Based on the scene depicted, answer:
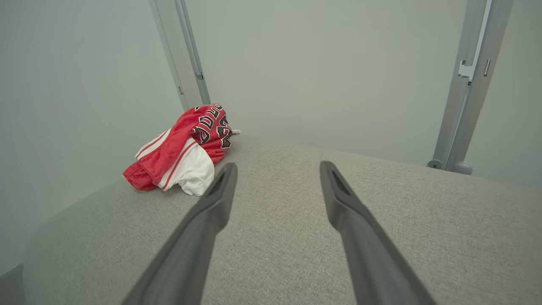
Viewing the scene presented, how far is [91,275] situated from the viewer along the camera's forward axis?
0.844 ft

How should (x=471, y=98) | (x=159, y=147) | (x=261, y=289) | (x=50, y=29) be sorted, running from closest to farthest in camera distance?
(x=261, y=289) < (x=159, y=147) < (x=471, y=98) < (x=50, y=29)

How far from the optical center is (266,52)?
29.83 inches

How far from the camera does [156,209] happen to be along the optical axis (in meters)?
0.340

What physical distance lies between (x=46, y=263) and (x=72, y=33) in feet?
2.338

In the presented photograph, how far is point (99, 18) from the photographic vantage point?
683mm

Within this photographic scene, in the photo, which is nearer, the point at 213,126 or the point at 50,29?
the point at 213,126

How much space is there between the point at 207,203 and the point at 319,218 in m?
0.216

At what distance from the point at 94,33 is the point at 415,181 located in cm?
100.6

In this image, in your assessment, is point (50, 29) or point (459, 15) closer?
point (459, 15)

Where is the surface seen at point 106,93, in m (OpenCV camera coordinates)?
(-0.599, -0.214, 0.743)

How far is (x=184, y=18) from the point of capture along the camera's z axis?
2.988 feet

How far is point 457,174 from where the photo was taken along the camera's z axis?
1.084 ft

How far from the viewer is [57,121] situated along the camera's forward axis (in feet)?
2.135

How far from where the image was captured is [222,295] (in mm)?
206

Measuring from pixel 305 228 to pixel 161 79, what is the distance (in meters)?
0.911

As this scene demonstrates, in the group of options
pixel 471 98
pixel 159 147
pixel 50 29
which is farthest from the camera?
pixel 50 29

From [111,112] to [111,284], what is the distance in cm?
73.4

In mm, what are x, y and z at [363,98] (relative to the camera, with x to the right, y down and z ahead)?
(280, -163, 628)

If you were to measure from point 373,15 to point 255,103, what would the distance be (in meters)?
0.521

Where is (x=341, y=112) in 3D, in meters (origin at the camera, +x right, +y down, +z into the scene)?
(0.233, -0.130, 0.689)

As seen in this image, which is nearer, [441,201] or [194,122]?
[441,201]

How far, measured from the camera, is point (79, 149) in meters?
0.710
